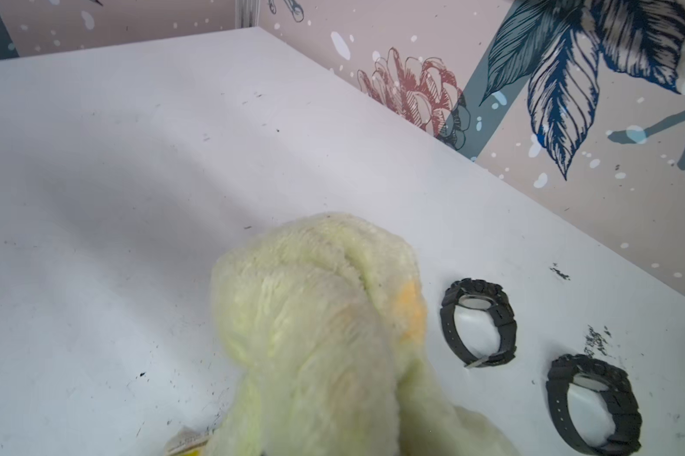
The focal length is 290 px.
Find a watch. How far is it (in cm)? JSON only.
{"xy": [580, 370], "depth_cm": 28.0}
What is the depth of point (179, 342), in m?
0.24
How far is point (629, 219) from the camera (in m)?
0.48
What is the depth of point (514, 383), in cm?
29.5
